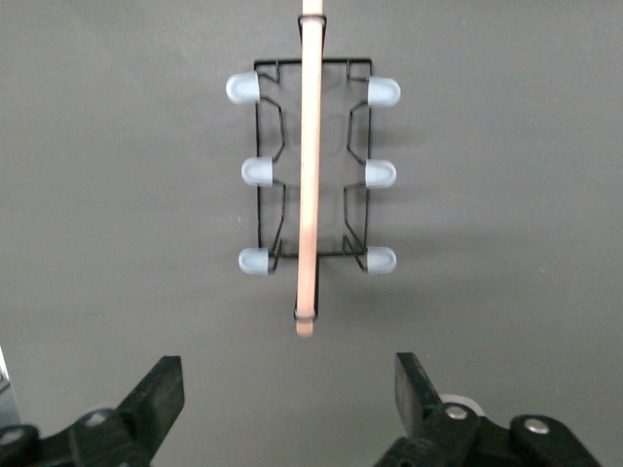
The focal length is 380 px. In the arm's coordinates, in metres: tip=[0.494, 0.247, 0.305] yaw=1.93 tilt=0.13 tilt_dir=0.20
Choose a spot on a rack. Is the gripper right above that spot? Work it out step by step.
Rack: pixel (258, 172)
Where the gripper would land: (304, 280)
Gap right in the image ≈ -0.035 m
Gap up in the image ≈ 0.084 m
Image right, in the arm's axes = (cos(yaw), sin(yaw)) = (cos(1.93), sin(1.93)) = (-0.352, 0.936)
Image up, in the arm's axes = (-sin(yaw), cos(yaw)) = (-0.936, -0.352)
Move = gap right · image right + gap up · image up = -0.035 · (-0.352, 0.936) + 0.084 · (-0.936, -0.352) = (-0.066, -0.062) m
Goal = tip + move = (0.494, 0.247) + (-0.066, -0.062) = (0.428, 0.185) m
Distance to move = √((-0.066)² + (-0.062)²) = 0.091 m
Lined up (within 0.02 m)? 0.091 ≥ 0.02, so no
